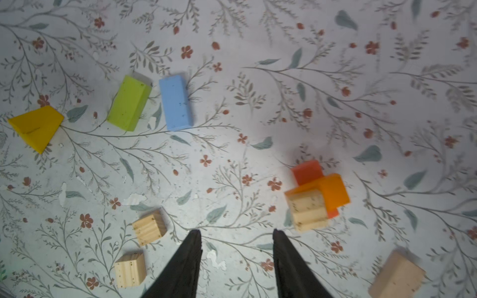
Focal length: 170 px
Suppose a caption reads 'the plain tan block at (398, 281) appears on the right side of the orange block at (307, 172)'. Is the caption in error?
no
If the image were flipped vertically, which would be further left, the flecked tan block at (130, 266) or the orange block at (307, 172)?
the flecked tan block
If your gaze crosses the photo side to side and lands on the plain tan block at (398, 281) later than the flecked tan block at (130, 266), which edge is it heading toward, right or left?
right
